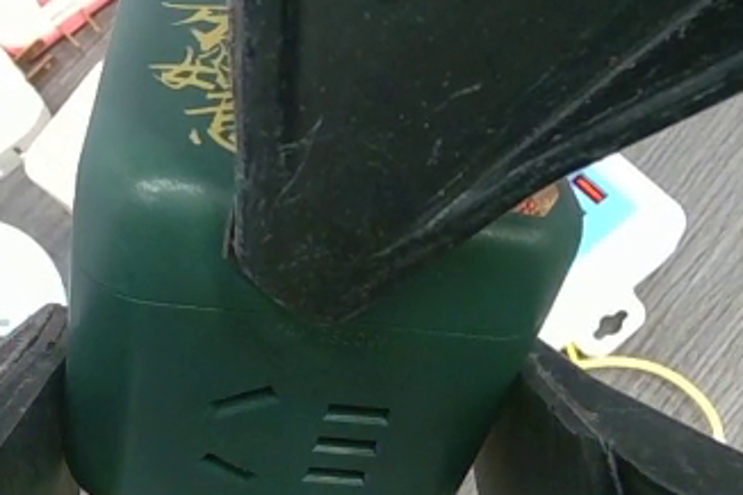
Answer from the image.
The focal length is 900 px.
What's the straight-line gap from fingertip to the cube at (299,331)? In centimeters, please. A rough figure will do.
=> 5
